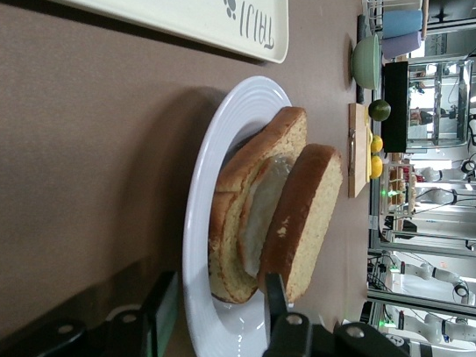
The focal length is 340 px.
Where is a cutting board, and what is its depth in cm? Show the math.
Pixel: (358, 122)
Edge pixels: (359, 103), (359, 193)
Apparent size = 193 - 103 = 90 px
True size ≈ 24.4 cm
Depth = focal length * true size / apparent size = 340 * 24.4 / 90 = 92.2 cm
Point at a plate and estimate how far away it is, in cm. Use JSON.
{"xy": [228, 332], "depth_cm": 22.1}
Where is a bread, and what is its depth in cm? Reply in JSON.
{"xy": [298, 227], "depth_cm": 18.6}
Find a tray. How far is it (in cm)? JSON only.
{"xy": [226, 3], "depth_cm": 25.4}
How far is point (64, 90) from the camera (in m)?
0.137
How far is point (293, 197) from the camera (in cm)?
19.6
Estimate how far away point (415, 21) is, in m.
1.000
